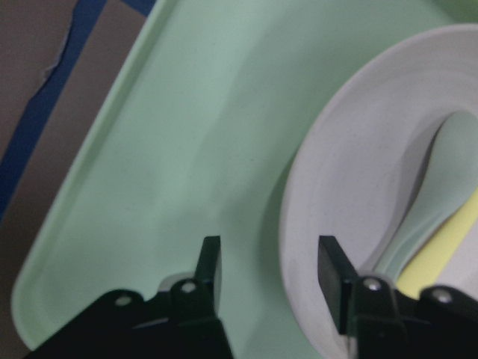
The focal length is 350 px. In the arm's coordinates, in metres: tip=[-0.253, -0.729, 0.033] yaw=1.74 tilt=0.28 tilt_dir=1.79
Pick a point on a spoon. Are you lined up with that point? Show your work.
Spoon: at (450, 181)
Going straight down, the gripper lands at: (251, 238)
Offset right in the image ≈ 0.116 m
Offset up in the image ≈ 0.027 m
Image right, in the arm's axes = (cos(yaw), sin(yaw)) = (cos(1.74), sin(1.74)) = (-0.168, 0.986)
Image up, in the arm's axes = (-sin(yaw), cos(yaw)) = (-0.986, -0.168)
Move = offset right × image right + offset up × image up = 0.116 × (-0.168, 0.986) + 0.027 × (-0.986, -0.168) = (-0.046, 0.110) m
New position = tip + move = (-0.253, -0.729) + (-0.046, 0.110) = (-0.299, -0.619) m
Length of the move = √((-0.046)² + 0.110²) = 0.119 m
Lined up (within 0.02 m)? 0.119 ≥ 0.02, so no
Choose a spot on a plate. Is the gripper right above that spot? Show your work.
Plate: at (354, 179)
Going straight down, the gripper lands at: (251, 238)
Offset right in the image ≈ 0.058 m
Offset up in the image ≈ 0.030 m
Image right, in the arm's axes = (cos(yaw), sin(yaw)) = (cos(1.74), sin(1.74)) = (-0.168, 0.986)
Image up, in the arm's axes = (-sin(yaw), cos(yaw)) = (-0.986, -0.168)
Move = offset right × image right + offset up × image up = 0.058 × (-0.168, 0.986) + 0.030 × (-0.986, -0.168) = (-0.039, 0.052) m
New position = tip + move = (-0.253, -0.729) + (-0.039, 0.052) = (-0.292, -0.677) m
Length of the move = √((-0.039)² + 0.052²) = 0.065 m
Lined up (within 0.02 m)? 0.065 ≥ 0.02, so no
